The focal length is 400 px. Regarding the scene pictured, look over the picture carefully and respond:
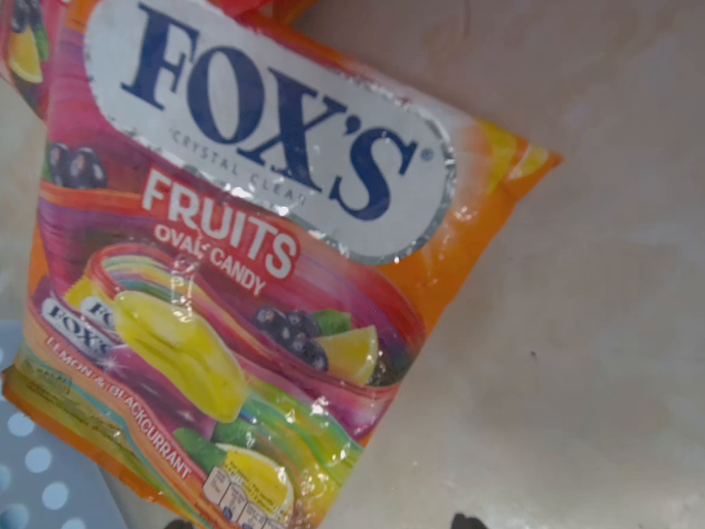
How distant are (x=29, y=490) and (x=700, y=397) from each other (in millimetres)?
205

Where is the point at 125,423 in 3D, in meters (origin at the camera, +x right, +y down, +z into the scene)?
(-0.082, 0.054, 0.134)

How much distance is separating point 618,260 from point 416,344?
5.4cm

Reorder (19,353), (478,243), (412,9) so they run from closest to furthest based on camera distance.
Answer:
1. (478,243)
2. (412,9)
3. (19,353)

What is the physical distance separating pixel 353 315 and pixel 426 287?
0.73 inches

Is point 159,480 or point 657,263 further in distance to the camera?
point 159,480

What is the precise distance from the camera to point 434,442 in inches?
4.71

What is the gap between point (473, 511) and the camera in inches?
4.58

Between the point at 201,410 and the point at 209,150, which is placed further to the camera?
the point at 201,410

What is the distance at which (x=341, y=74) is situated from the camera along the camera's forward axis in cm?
9.1

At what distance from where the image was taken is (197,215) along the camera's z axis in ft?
0.332

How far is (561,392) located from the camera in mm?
109

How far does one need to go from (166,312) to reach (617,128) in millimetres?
127

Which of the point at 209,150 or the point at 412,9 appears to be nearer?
the point at 209,150

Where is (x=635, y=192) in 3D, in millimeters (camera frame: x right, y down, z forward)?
(68, -16, 103)

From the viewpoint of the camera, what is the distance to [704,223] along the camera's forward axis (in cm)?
9.9

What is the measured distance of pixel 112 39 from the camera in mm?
100

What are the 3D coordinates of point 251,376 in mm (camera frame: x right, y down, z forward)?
(-30, 31, 112)

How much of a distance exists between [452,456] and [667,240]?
76 millimetres

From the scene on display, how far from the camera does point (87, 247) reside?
0.375 feet

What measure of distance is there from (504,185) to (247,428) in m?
0.094

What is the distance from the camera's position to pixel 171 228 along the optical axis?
0.343 feet

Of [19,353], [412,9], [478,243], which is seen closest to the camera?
[478,243]
